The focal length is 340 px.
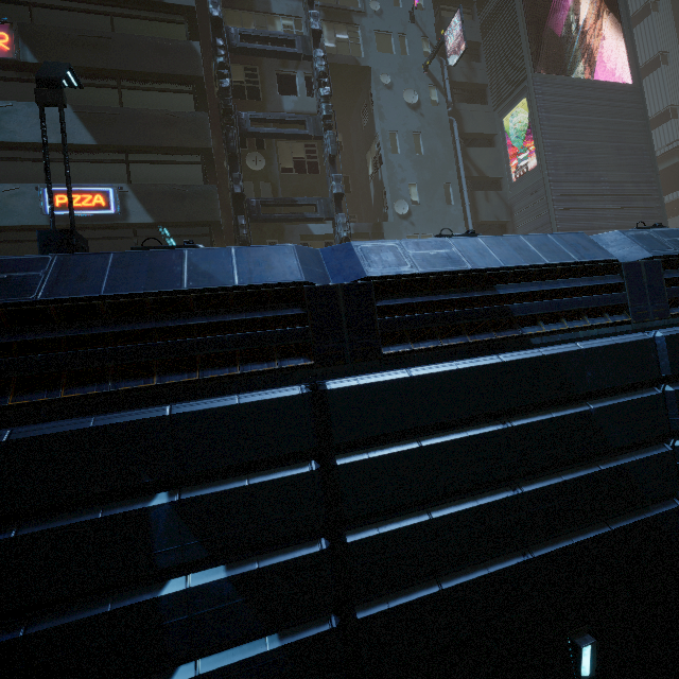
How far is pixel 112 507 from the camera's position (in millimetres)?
3639

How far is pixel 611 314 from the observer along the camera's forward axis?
21.1 ft

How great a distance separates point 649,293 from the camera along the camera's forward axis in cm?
645

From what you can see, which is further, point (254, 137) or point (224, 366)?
point (254, 137)

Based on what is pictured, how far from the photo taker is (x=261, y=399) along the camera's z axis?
407 cm

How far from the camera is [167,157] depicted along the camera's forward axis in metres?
13.5

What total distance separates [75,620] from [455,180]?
74.4 ft

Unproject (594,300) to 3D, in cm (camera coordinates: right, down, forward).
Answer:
(458, -70, 610)

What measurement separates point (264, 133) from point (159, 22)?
553cm

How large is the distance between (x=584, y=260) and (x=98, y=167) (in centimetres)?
1597

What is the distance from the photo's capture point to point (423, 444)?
4.57m

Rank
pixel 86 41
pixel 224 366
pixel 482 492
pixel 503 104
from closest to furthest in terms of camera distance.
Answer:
1. pixel 224 366
2. pixel 482 492
3. pixel 86 41
4. pixel 503 104

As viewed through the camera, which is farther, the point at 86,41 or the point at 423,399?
the point at 86,41

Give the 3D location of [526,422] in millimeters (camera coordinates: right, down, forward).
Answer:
(2758, 1227, 5000)

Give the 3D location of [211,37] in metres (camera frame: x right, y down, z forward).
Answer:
(-5.59, -13.19, 14.84)

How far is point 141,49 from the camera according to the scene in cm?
1324

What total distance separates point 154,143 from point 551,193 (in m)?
20.7

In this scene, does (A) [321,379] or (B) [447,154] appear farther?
(B) [447,154]

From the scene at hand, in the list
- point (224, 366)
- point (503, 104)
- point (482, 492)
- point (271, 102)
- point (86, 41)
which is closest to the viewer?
point (224, 366)

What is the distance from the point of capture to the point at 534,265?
593 centimetres

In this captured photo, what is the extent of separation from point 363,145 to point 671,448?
21720mm

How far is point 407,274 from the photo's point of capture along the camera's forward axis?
5.28 metres

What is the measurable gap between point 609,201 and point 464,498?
24593mm
